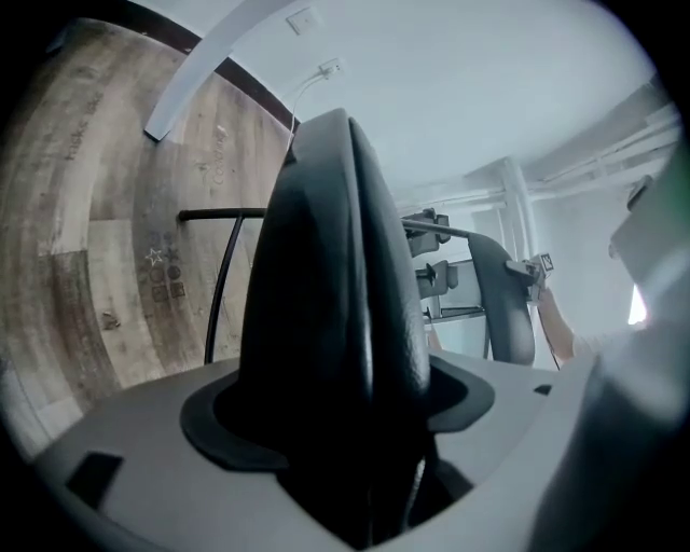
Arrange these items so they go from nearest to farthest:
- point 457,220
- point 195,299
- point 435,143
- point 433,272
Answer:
point 195,299, point 435,143, point 433,272, point 457,220

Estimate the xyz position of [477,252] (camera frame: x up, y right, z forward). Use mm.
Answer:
(56, 350, 352)

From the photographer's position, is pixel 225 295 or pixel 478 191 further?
pixel 478 191

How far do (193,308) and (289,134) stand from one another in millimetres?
999

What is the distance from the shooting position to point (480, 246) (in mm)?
353

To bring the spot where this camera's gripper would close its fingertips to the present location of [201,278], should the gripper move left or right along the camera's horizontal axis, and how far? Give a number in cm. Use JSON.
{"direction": "left", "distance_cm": 34.0}

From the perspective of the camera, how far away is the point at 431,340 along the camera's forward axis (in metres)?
1.864

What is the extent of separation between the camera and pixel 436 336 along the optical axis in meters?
1.766

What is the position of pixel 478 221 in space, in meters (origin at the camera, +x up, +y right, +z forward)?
(0.725, 1.863, 1.801)

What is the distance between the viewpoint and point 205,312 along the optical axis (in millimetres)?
306

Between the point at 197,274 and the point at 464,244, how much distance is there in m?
2.607

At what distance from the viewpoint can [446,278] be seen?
1.924m

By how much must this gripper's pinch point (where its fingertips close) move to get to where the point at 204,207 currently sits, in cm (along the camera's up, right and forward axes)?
(22.5, -36.5, 21.6)

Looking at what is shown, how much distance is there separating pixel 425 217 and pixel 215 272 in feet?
4.930

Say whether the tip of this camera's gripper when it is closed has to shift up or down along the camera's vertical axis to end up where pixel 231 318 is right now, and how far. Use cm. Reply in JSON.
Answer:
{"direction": "down", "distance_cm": 6.3}

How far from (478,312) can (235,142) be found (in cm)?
325.3

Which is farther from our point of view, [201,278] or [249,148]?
[249,148]

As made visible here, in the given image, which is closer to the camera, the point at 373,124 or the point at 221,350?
the point at 221,350

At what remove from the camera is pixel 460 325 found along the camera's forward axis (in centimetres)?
228.3

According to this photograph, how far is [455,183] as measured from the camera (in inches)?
72.52

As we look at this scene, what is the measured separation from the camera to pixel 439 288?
198.1 cm

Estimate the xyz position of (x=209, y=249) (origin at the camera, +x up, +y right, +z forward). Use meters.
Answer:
(0.062, -0.334, 0.339)

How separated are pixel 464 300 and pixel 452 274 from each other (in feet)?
2.642

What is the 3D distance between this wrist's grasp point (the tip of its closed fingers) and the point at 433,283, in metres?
1.660

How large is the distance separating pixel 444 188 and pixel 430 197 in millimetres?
389

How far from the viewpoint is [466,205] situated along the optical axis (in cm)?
168.4

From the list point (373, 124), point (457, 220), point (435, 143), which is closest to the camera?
point (373, 124)
